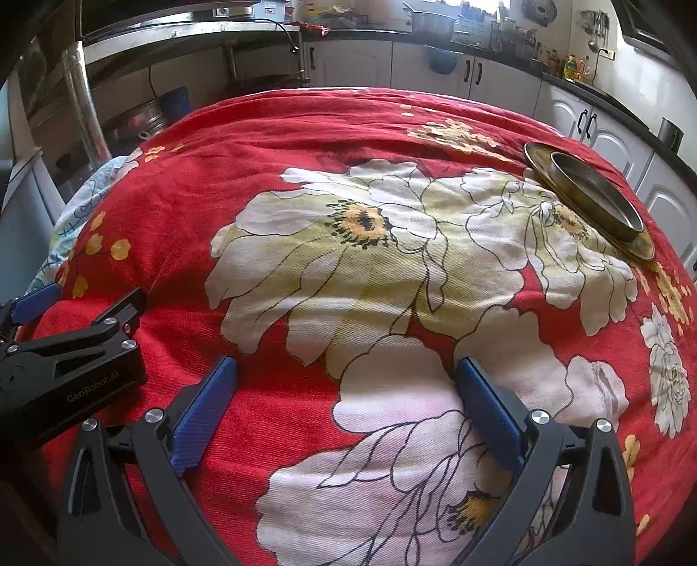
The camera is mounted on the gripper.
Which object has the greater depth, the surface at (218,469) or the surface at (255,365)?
surface at (255,365)

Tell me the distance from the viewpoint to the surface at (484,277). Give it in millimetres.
104

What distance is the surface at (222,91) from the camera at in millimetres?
758

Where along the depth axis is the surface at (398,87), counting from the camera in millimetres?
1042

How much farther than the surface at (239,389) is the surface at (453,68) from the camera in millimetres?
799

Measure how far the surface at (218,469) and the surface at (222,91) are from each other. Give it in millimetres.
1167

